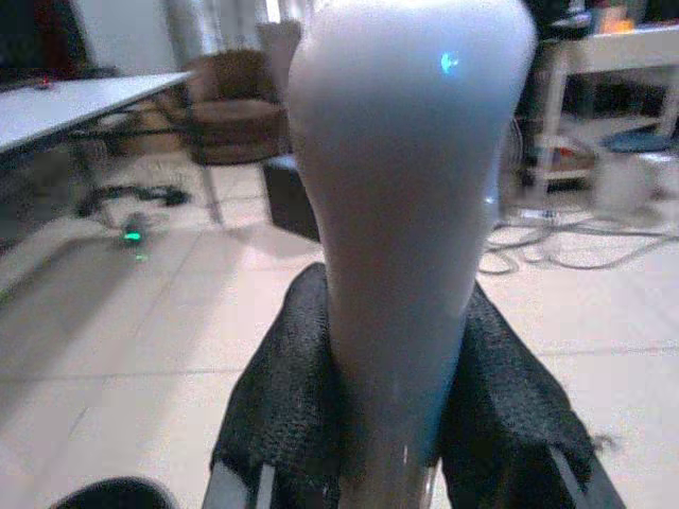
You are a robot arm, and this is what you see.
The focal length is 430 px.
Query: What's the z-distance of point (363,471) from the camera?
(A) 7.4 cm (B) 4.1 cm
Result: (A) 7.4 cm
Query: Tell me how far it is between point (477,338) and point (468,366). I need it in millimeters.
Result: 5 mm
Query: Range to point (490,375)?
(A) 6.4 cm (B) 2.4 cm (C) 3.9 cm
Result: (A) 6.4 cm
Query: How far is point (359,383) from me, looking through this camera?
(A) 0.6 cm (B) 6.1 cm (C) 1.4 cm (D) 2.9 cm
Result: (B) 6.1 cm
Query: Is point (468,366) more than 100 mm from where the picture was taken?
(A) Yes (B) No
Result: (B) No
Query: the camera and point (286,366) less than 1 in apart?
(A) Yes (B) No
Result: (B) No
